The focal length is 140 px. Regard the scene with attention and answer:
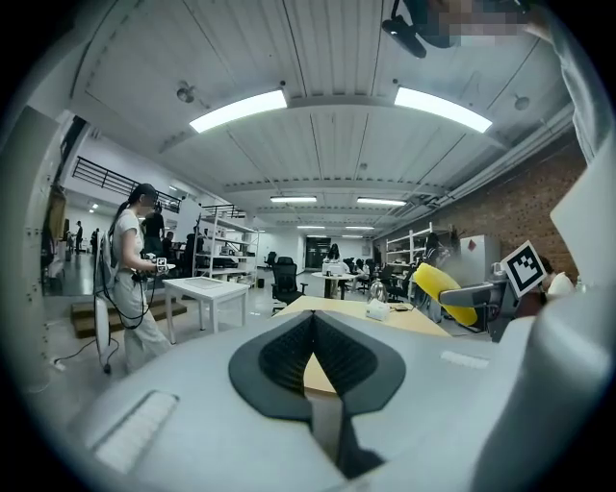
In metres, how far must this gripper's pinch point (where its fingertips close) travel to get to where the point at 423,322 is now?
1.030

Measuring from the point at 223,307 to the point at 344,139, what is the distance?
3.703 m

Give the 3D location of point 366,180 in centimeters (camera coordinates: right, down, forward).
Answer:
(127.9, -135.3, 297.0)

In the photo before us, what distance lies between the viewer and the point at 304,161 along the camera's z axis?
252.8cm

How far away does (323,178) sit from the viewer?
308.2cm

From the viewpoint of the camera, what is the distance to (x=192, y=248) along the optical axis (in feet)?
9.958

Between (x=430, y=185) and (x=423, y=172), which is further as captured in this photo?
(x=430, y=185)

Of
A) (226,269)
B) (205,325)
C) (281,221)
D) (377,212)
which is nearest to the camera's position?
(205,325)

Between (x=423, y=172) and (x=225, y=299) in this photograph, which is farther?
(x=423, y=172)

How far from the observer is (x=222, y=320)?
6.600ft

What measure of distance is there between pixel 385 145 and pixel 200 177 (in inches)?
148.89

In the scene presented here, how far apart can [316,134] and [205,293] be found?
93.74 inches

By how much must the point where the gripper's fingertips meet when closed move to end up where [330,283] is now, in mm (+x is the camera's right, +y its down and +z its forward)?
(497, 959, 3152)

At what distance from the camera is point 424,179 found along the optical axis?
8.296 ft

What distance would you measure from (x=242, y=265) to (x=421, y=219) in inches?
227.84

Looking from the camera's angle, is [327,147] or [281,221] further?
[281,221]

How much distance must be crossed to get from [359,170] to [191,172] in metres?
3.562

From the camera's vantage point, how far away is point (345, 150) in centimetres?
213.2

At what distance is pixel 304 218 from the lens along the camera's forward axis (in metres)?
5.544

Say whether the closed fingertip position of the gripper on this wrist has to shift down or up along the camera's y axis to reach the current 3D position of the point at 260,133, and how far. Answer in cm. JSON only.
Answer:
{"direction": "up", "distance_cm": 166.3}

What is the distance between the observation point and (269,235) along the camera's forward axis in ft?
18.975

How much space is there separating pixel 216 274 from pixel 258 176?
8.125 feet

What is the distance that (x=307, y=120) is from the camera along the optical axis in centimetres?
159.5

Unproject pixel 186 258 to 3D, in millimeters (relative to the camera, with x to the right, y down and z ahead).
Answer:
(-3083, 465, 2990)

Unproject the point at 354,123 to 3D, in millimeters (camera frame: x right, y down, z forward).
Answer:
(609, -1565, 1569)

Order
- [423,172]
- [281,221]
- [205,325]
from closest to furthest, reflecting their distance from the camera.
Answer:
[205,325] → [423,172] → [281,221]

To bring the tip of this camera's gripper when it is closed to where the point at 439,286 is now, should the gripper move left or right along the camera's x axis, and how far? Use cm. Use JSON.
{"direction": "right", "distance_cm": 22.8}
